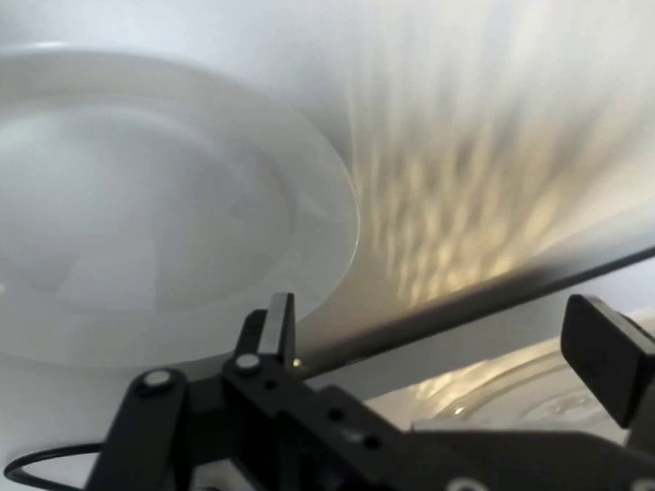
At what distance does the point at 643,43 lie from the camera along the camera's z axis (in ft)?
0.637

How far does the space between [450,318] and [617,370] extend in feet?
0.689

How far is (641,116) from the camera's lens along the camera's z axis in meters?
0.224

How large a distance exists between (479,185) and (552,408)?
24.2 cm

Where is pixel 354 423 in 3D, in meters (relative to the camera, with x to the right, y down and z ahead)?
(0.005, 0.032, 0.088)

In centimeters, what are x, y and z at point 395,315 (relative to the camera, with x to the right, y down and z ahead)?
(4.5, 4.7, 32.6)

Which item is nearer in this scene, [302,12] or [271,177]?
[302,12]

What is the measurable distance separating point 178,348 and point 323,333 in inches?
3.72

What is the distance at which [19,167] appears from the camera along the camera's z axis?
0.603 ft

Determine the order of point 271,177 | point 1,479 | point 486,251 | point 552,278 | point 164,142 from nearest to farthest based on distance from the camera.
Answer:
point 164,142 → point 271,177 → point 486,251 → point 552,278 → point 1,479

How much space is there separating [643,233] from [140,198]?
0.288 meters

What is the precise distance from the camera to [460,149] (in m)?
0.219

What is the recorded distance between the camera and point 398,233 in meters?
0.257

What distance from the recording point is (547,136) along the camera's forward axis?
22.3 centimetres

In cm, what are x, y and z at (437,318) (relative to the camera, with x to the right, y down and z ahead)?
(7.6, 5.0, 33.9)

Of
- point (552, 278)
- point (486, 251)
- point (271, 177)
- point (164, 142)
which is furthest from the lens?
point (552, 278)

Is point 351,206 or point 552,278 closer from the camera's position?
point 351,206

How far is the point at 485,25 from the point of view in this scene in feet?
0.575

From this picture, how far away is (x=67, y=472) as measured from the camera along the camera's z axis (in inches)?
17.36

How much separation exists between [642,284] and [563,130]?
0.130 m

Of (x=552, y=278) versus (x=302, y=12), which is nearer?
(x=302, y=12)

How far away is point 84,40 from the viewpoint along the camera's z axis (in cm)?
15.3

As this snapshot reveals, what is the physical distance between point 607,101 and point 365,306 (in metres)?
0.169
